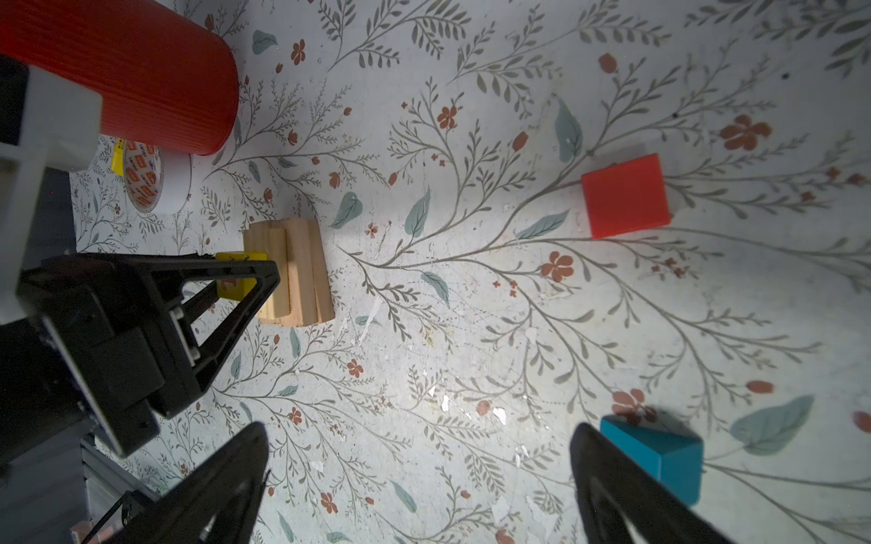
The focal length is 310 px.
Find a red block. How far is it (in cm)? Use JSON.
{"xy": [624, 189], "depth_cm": 13.8}
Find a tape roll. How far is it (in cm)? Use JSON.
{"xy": [143, 176], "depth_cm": 35.2}
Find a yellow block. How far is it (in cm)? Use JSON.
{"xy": [228, 288], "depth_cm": 20.1}
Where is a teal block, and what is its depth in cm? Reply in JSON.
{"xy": [667, 454], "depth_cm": 13.6}
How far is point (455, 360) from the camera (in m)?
0.200
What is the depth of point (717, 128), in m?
0.134
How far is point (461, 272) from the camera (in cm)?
19.4
